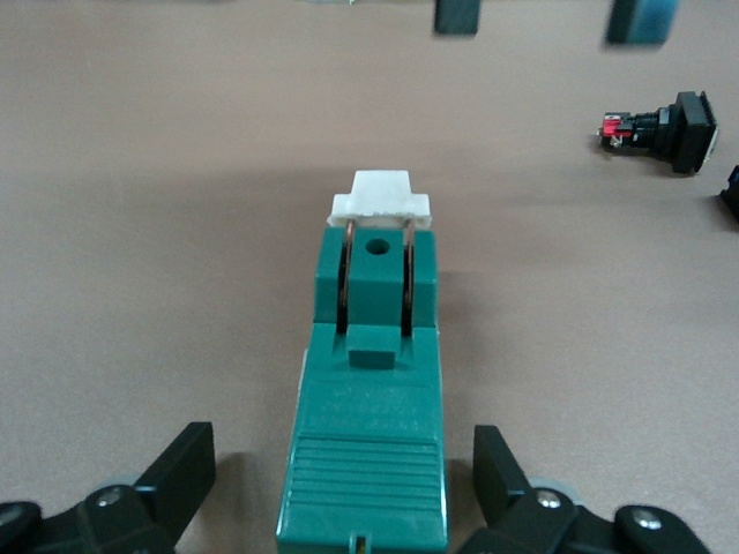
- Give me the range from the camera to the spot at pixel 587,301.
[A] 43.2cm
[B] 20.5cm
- B
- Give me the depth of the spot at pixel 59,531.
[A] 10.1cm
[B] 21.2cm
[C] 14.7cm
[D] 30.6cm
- A
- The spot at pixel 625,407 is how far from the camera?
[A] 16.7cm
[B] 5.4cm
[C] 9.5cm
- A
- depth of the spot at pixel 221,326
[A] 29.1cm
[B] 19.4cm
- B
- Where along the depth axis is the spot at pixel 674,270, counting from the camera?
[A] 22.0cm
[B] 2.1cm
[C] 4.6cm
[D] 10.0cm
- A
